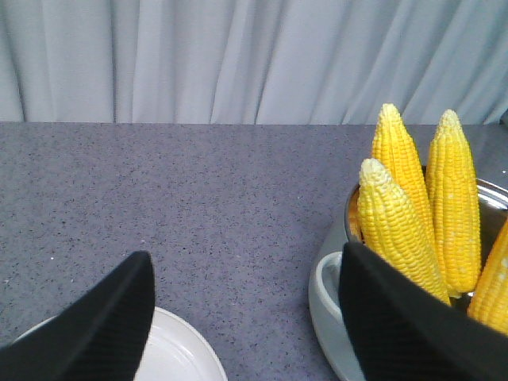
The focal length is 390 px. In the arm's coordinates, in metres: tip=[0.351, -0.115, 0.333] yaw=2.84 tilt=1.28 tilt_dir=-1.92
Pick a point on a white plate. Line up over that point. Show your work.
White plate: pixel (177, 353)
Spot straight below the gripper: below the image
Offset right in the image ≈ -0.014 m
Offset up in the image ≈ 0.098 m
Image right, in the arm's axes = (cos(yaw), sin(yaw)) = (cos(2.84), sin(2.84)) = (-0.955, 0.297)
Image up, in the arm's axes = (-sin(yaw), cos(yaw)) = (-0.297, -0.955)
Move = offset right × image right + offset up × image up = -0.014 × (-0.955, 0.297) + 0.098 × (-0.297, -0.955) = (-0.016, -0.098) m
Goal = tip + move = (0.351, -0.115) + (-0.016, -0.098) = (0.335, -0.213) m
Length of the move = √((-0.016)² + (-0.098)²) = 0.099 m
Lined up already (within 0.02 m)? 0.099 ≥ 0.02, so no
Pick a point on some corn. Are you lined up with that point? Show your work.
Corn: pixel (450, 176)
Spot straight below the gripper: below the image
Offset right in the image ≈ 0.225 m
Offset up in the image ≈ 0.223 m
Image right, in the arm's axes = (cos(yaw), sin(yaw)) = (cos(2.84), sin(2.84)) = (-0.955, 0.297)
Image up, in the arm's axes = (-sin(yaw), cos(yaw)) = (-0.297, -0.955)
Move = offset right × image right + offset up × image up = 0.225 × (-0.955, 0.297) + 0.223 × (-0.297, -0.955) = (-0.281, -0.146) m
Goal = tip + move = (0.351, -0.115) + (-0.281, -0.146) = (0.070, -0.261) m
Length of the move = √((-0.281)² + (-0.146)²) = 0.317 m
Lined up (within 0.02 m)? 0.317 ≥ 0.02, so no
